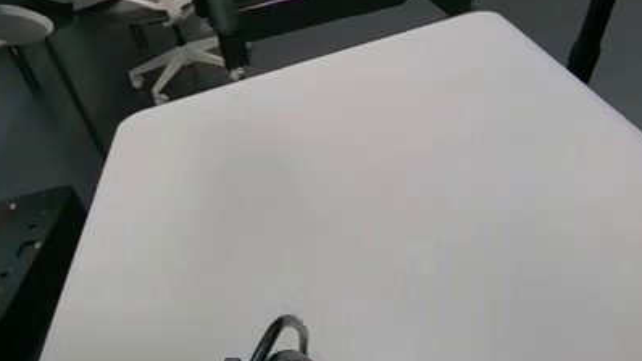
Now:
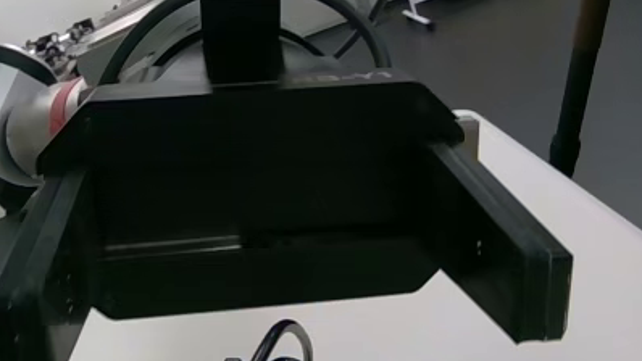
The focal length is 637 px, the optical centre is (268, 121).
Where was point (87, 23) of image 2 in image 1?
out of view
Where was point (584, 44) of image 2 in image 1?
out of view
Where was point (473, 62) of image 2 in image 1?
out of view
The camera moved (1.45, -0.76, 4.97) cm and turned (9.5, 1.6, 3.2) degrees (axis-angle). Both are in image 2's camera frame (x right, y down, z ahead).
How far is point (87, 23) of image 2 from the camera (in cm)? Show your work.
In image 1: out of view, so can't triangulate
Estimated depth ≈ 454.3 cm
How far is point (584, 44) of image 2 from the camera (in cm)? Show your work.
In image 1: out of view, so can't triangulate
Estimated depth ≈ 101.1 cm
